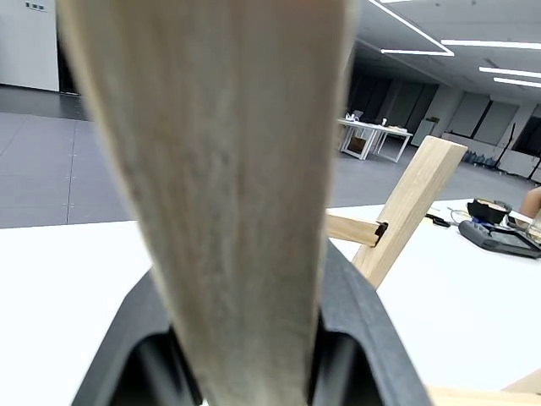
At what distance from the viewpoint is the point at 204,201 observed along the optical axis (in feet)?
0.138

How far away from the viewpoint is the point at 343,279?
0.210 ft

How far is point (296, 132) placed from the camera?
38mm

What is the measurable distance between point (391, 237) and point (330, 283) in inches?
6.82

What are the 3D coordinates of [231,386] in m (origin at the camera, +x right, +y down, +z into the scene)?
(-0.009, 0.044, 0.066)

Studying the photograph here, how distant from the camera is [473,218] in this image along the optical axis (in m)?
0.730

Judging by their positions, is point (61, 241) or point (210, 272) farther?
point (61, 241)

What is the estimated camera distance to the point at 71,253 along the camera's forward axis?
32.6cm

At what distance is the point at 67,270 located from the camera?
0.990ft

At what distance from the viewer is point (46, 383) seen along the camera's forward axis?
19.7 centimetres

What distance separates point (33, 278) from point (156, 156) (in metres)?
0.351

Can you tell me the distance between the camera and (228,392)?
6.7cm

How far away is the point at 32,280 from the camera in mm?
278

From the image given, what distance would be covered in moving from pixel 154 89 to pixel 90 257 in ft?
1.207

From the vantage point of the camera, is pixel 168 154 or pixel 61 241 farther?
pixel 61 241

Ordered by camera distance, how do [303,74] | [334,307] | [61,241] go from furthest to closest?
[61,241]
[334,307]
[303,74]

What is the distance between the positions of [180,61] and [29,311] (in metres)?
0.327

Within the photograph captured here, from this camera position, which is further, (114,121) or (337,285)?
(337,285)

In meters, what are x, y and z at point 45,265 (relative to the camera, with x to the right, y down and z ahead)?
(-0.262, 0.061, 0.300)

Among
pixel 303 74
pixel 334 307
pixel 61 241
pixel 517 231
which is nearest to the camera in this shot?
pixel 303 74

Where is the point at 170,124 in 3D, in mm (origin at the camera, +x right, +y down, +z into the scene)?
(-14, -13, 37)

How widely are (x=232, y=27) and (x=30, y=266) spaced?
0.384 metres

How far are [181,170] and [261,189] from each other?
0.013m
